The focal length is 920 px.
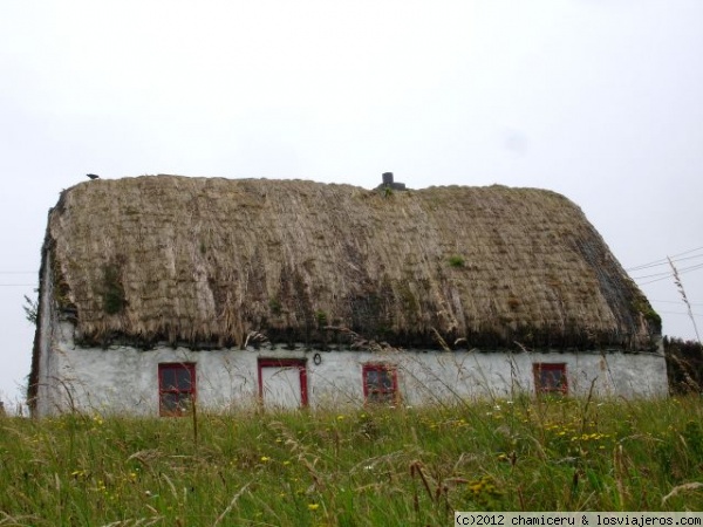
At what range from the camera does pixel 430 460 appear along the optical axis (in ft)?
18.6

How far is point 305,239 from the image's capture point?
16672mm

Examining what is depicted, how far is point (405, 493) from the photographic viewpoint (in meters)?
4.00

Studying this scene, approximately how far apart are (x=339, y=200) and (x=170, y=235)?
377cm

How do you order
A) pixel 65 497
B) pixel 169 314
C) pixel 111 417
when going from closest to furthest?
pixel 65 497, pixel 111 417, pixel 169 314

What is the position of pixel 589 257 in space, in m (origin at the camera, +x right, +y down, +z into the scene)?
(4.75, -0.13, 18.28)

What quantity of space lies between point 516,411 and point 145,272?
9697 millimetres

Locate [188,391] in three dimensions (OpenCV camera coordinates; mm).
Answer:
(-2525, 1982, 14180)

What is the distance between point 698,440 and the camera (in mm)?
5223

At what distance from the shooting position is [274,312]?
1501 cm

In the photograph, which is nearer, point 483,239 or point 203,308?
point 203,308

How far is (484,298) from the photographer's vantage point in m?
16.4

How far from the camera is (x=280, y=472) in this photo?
6.19 meters

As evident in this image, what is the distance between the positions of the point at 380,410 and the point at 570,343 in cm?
876

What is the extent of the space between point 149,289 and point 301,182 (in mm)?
5041

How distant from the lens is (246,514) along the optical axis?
14.8ft

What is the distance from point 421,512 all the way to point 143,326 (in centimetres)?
1082

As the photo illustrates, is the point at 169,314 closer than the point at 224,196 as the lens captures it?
Yes

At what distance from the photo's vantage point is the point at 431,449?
6074mm

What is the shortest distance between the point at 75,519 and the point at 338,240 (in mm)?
12497

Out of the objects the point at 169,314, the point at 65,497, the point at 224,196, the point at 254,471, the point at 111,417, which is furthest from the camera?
the point at 224,196

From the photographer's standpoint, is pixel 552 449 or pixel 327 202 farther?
pixel 327 202

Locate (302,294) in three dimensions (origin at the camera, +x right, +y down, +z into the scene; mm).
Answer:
(-820, 524, 15477)
